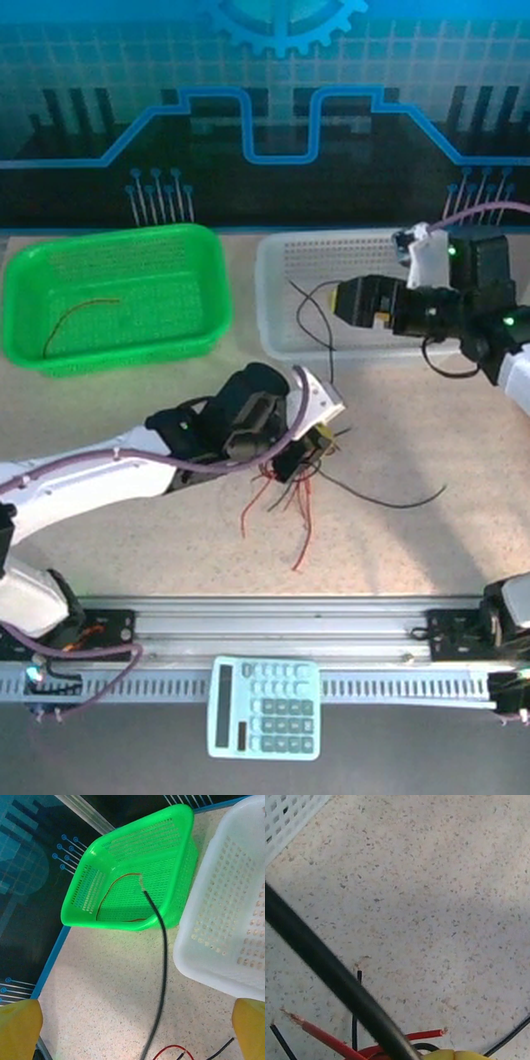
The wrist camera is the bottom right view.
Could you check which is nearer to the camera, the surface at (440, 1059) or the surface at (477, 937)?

surface at (440, 1059)

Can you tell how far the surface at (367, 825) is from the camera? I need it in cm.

32.7

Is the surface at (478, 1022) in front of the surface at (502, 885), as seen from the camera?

Yes

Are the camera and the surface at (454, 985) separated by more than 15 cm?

Yes

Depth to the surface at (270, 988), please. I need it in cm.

25.9

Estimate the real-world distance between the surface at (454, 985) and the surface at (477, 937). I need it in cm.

4.4

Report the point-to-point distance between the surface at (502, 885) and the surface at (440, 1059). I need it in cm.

23.3

